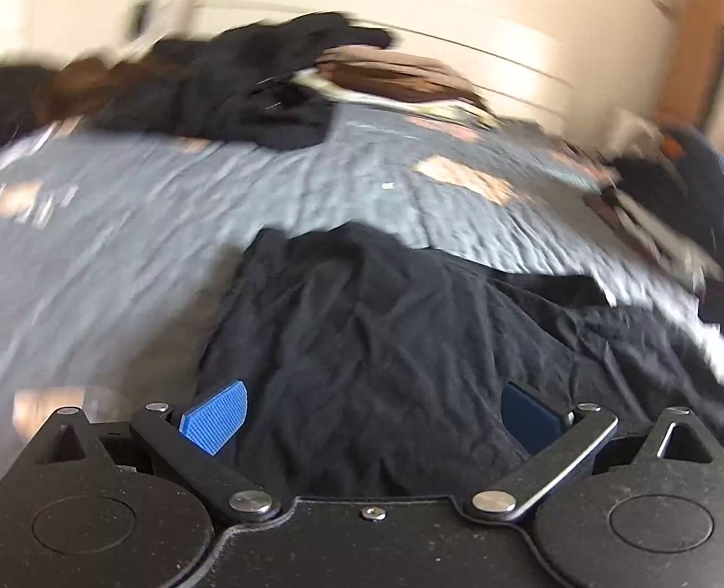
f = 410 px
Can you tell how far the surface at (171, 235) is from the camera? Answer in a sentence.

I'd say 40.3 cm.

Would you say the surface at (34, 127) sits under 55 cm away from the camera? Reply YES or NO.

NO

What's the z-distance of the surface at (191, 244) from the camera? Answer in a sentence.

I'd say 39.8 cm.

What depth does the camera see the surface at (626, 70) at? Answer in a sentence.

I'd estimate 159.3 cm.

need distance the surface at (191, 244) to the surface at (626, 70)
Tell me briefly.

About 224.0 cm apart.

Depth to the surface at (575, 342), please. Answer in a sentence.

The camera is 36.1 cm from the surface at (575, 342).

